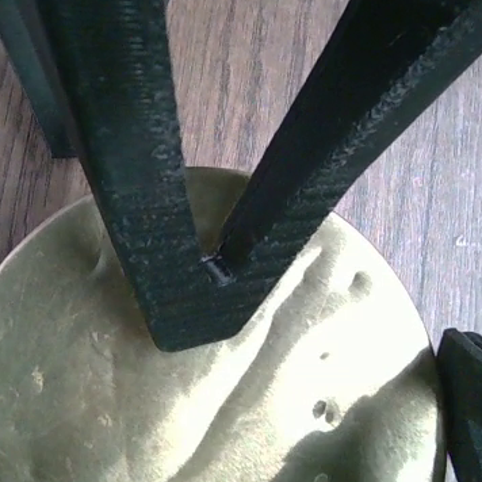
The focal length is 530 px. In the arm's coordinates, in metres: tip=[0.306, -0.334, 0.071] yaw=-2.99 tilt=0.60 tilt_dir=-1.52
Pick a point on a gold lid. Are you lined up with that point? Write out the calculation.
Gold lid: pixel (65, 400)
Spot straight below the gripper: (195, 367)
Gap right in the picture ~ -0.022 m
Gap up in the picture ~ -0.004 m
Picture right, in the arm's axes = (cos(yaw), sin(yaw)) = (cos(-2.99), sin(-2.99)) = (-0.989, -0.151)
Picture up, in the arm's axes = (-sin(yaw), cos(yaw)) = (0.151, -0.989)
Move = gap right * picture right + gap up * picture up = -0.022 * (-0.989, -0.151) + (-0.004) * (0.151, -0.989) = (0.021, 0.007) m
Target = tip + move = (0.306, -0.334) + (0.021, 0.007) = (0.327, -0.327) m
Distance to move = sqrt(0.021**2 + 0.007**2) = 0.022 m
Lined up (within 0.02 m)? 0.022 >= 0.02, so no
